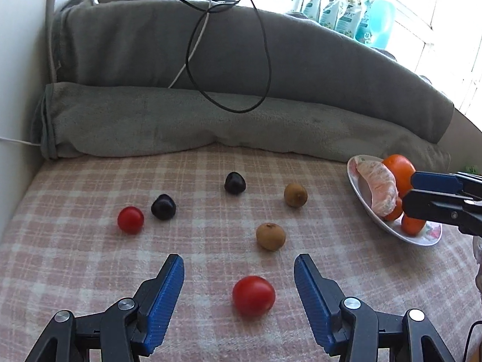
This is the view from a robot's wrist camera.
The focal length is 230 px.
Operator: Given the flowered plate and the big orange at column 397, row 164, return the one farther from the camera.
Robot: the big orange
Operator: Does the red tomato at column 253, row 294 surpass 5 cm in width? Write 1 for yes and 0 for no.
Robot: 0
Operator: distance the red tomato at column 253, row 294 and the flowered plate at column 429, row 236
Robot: 25.9 cm
